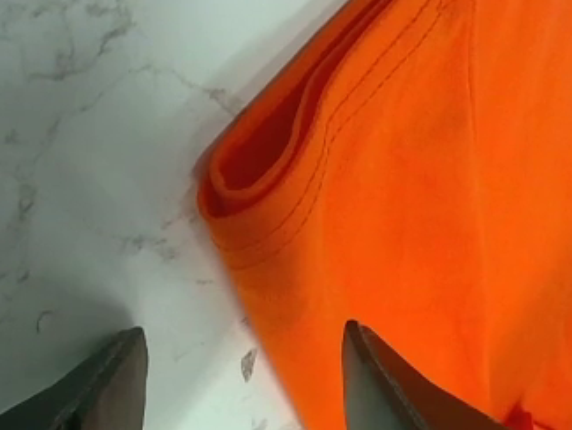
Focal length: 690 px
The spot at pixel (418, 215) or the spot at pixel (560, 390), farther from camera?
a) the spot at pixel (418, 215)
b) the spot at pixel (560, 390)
b) the spot at pixel (560, 390)

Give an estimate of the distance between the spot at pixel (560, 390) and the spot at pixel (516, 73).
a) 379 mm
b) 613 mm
a) 379 mm

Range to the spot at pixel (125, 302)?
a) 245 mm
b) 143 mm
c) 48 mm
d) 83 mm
b) 143 mm

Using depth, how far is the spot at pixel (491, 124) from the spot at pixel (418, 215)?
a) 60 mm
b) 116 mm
a) 60 mm

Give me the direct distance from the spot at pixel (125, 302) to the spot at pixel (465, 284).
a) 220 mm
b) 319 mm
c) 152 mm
c) 152 mm

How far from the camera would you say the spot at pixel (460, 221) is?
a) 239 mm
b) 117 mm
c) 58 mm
a) 239 mm

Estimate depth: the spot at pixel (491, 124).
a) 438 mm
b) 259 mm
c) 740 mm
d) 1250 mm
b) 259 mm

